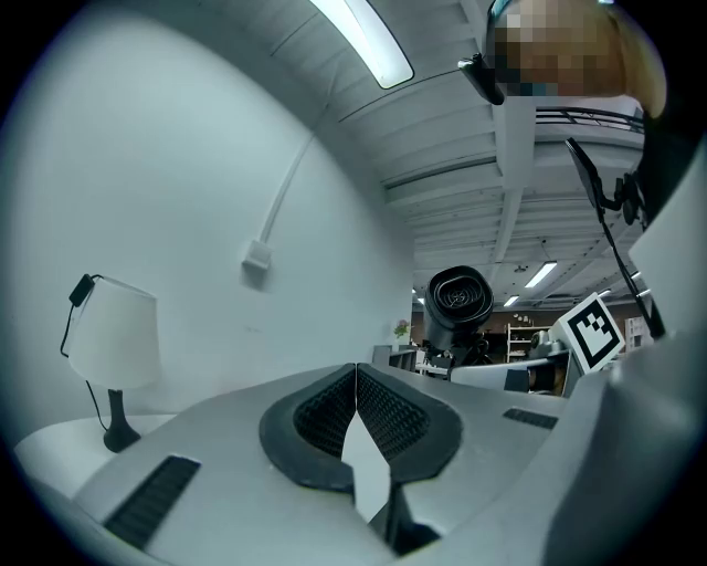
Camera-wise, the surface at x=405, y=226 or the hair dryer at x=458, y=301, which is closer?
The hair dryer at x=458, y=301 is closer.
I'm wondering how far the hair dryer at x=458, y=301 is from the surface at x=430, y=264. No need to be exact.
Roughly 346 cm.
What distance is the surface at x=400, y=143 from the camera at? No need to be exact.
Close to 111 cm.
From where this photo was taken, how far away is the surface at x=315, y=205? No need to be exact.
Estimated at 82 cm.
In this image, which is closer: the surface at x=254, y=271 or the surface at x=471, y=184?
It looks like the surface at x=254, y=271 is nearer.
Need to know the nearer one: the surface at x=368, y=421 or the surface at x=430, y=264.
It looks like the surface at x=368, y=421 is nearer.
